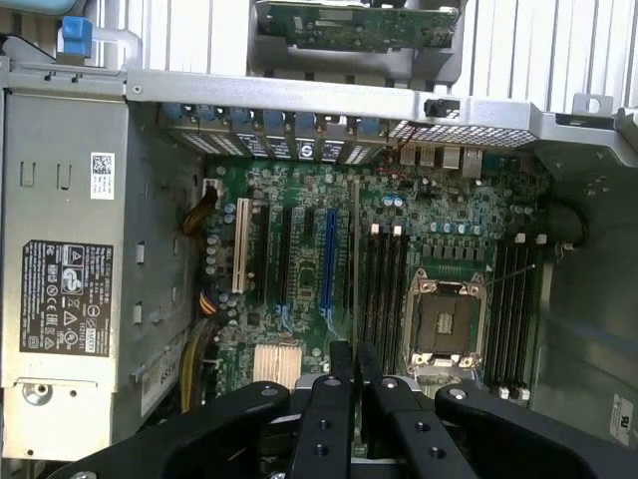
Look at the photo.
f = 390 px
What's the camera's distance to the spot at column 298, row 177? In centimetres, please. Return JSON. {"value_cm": 36.5}
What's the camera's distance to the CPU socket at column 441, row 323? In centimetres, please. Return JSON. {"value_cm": 37.6}
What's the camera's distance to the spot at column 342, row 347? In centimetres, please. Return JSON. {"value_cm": 14.6}
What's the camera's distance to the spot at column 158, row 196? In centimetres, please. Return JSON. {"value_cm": 26.6}
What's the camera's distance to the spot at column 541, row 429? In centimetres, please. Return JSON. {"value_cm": 8.5}
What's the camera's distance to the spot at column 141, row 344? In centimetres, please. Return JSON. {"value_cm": 25.6}
